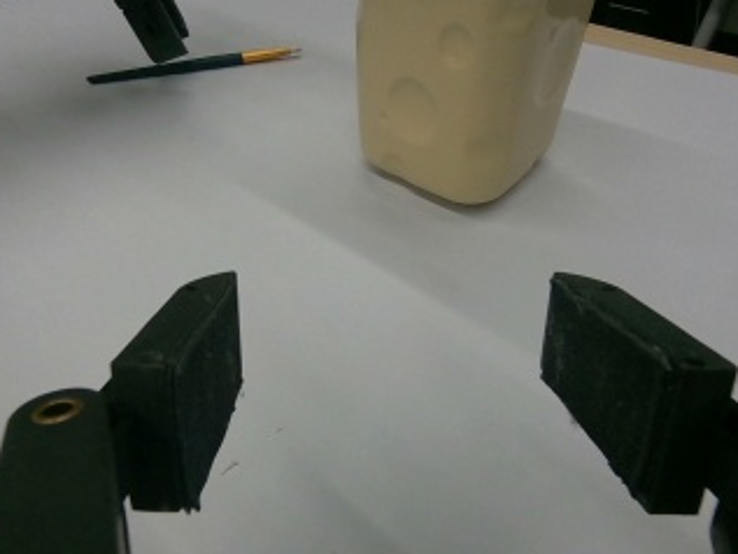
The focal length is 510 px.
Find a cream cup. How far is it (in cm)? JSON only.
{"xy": [462, 89], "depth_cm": 19.5}
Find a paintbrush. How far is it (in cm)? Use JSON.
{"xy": [194, 66], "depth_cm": 36.1}
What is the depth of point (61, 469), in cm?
5.6
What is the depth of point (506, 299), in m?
0.20
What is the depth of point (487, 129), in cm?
20.6
